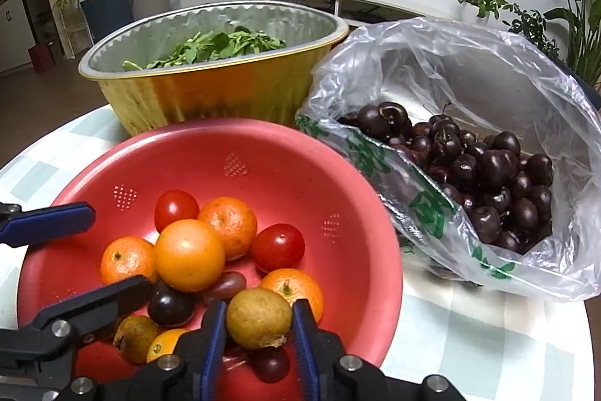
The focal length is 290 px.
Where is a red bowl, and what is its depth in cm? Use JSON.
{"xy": [289, 177], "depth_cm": 17.8}
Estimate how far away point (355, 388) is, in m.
0.069
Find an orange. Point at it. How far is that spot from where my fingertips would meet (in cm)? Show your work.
Where the fingertips would meet: at (260, 314), depth: about 12.9 cm
Orange: at (188, 248), depth: about 13.7 cm
Forward = object depth - fingertip depth = 13.7 - 12.9 = 0.8 cm
Right of the fingertips: about -3.4 cm
Down from the fingertips: about -2.9 cm
Straight-line distance = sqrt(forward^2 + right^2 + down^2) = sqrt(0.8^2 + (-3.4)^2 + (-2.9)^2) = 4.5 cm
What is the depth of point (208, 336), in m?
0.096
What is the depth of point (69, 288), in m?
0.144
